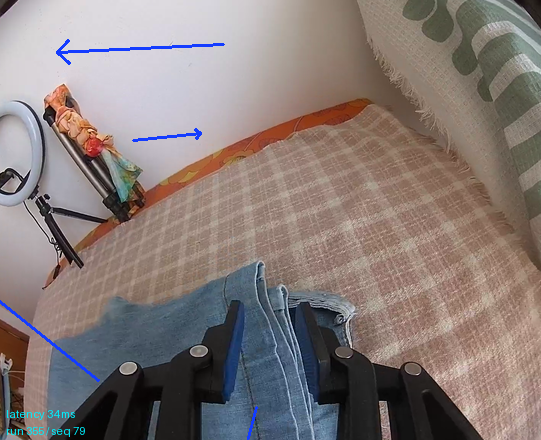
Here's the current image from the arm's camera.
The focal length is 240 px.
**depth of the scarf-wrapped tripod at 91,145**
31.1 cm, roughly.

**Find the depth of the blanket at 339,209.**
Looks like 23.9 cm.

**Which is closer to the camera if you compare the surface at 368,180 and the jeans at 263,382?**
The closer one is the jeans at 263,382.

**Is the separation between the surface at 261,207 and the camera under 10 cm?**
no

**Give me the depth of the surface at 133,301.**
27.2 cm, roughly.

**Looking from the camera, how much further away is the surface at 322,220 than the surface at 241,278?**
8.1 cm, approximately.

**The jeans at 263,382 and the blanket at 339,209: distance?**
Close to 18.1 cm.

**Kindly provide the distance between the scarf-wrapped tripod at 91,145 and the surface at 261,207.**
About 33.0 cm apart.

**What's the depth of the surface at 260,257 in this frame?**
Roughly 24.0 cm.

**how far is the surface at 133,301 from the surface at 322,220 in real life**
That's roughly 27.1 cm.

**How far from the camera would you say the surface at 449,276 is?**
About 15.0 cm from the camera.

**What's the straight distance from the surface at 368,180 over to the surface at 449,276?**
Approximately 14.0 cm.

